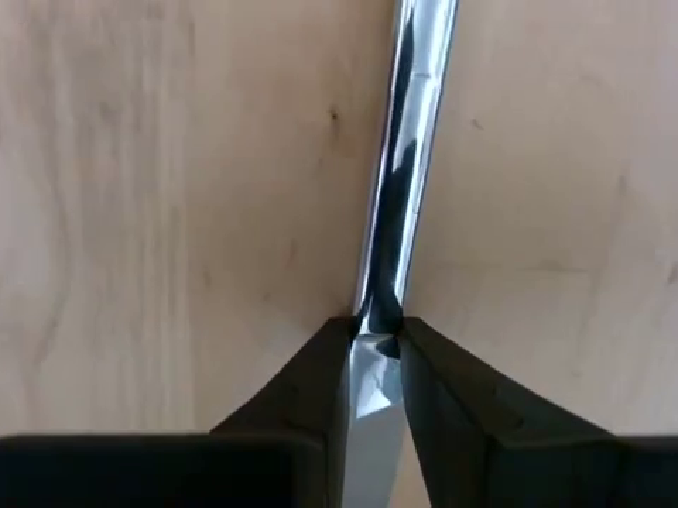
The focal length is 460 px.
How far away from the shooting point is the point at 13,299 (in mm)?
104

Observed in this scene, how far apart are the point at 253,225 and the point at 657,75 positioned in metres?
0.089

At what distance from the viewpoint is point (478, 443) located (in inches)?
2.50

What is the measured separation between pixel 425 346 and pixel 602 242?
0.051 m

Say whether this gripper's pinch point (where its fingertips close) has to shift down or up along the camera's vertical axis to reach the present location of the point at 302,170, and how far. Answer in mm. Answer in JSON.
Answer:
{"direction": "up", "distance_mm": 37}

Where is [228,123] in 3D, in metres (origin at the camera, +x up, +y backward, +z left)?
(0.027, -0.093, 0.023)

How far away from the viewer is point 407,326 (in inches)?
4.00

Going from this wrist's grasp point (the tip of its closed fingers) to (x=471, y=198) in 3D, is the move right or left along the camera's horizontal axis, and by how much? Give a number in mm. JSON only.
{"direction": "right", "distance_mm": 22}

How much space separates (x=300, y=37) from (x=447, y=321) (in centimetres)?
7.1

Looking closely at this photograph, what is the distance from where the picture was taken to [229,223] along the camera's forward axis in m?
0.100

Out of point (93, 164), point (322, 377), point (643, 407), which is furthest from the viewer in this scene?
point (643, 407)

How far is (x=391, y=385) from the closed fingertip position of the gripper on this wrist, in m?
0.015

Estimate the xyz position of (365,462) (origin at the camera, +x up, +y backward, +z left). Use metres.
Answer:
(-0.055, -0.121, -0.007)

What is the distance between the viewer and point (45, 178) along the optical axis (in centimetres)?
9.5

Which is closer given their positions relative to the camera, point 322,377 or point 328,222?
point 322,377

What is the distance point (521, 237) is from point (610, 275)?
0.080ft

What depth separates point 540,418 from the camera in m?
0.063

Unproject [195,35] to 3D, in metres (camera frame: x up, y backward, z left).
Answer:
(0.042, -0.087, 0.028)

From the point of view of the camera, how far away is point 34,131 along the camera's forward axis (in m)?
0.092

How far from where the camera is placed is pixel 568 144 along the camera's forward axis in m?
0.098

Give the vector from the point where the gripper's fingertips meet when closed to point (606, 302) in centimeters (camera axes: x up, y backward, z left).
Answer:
(0.7, -0.2, -5.7)

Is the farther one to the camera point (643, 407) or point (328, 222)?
point (643, 407)

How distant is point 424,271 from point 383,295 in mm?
11

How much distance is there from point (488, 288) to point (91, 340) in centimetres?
9.6

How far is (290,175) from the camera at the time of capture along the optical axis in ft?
0.320

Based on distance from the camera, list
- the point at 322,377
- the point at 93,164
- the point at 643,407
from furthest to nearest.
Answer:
the point at 643,407, the point at 93,164, the point at 322,377

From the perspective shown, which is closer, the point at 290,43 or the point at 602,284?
the point at 290,43
